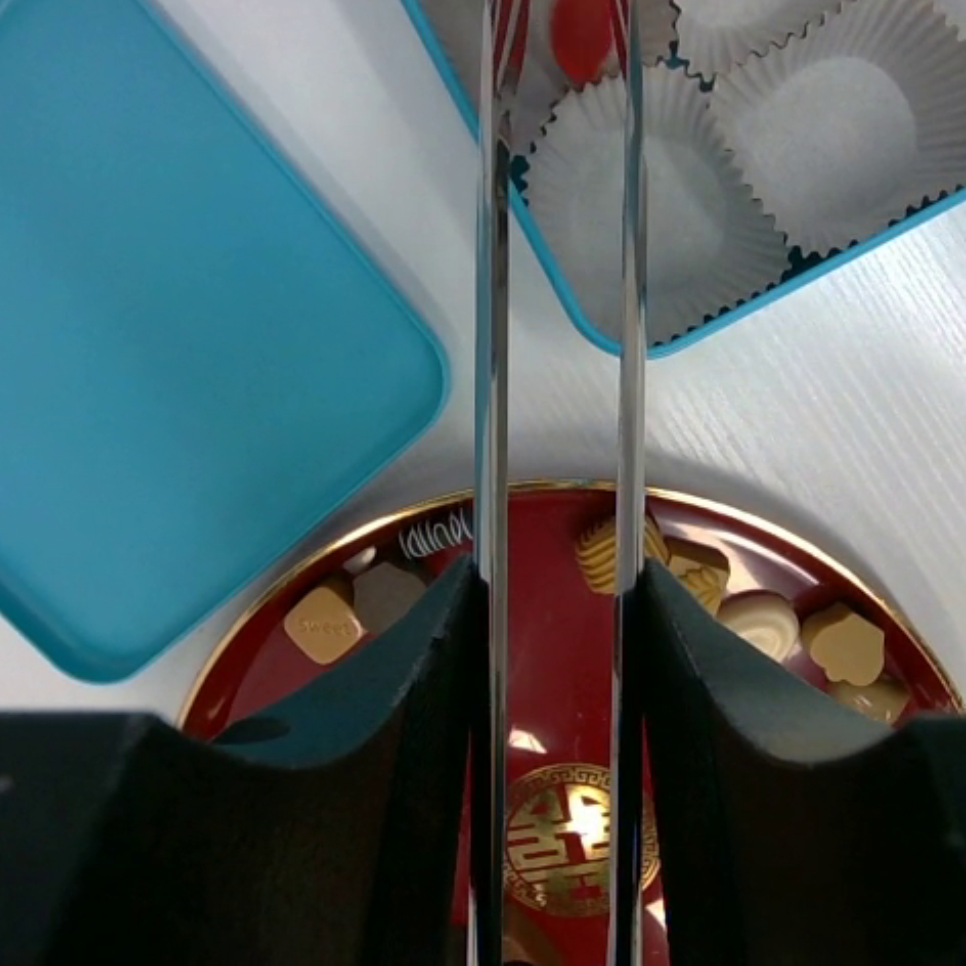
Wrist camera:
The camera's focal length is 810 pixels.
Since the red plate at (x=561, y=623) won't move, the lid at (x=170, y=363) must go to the right in the image to meet it.
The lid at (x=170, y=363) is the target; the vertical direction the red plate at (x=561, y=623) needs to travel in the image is up.
